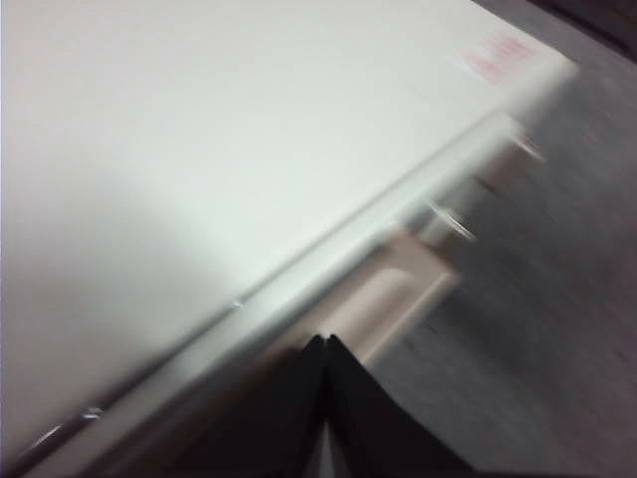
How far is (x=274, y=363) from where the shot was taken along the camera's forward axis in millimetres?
129

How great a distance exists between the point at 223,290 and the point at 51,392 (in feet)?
0.152

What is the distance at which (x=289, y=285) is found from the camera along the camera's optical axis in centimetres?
12.9

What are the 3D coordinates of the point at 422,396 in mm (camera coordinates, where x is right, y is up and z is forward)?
(67, -110, 317)

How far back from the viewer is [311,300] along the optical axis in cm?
13.3

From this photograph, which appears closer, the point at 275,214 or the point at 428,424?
the point at 275,214

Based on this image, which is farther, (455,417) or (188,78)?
(455,417)

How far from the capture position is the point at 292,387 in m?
0.092

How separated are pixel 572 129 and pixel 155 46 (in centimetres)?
50.3

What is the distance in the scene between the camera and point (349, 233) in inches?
5.48

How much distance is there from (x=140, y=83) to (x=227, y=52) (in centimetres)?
3.6

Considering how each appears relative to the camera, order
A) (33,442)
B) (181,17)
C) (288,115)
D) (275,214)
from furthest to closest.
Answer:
(181,17) > (288,115) > (275,214) > (33,442)

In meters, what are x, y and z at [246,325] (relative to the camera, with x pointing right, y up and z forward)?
(-0.021, -0.023, 0.122)

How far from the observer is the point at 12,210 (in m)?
0.135

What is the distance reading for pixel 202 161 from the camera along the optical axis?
15.1 centimetres

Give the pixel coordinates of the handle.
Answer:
(398, 289)

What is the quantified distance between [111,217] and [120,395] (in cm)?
5.5

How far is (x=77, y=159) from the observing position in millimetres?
149
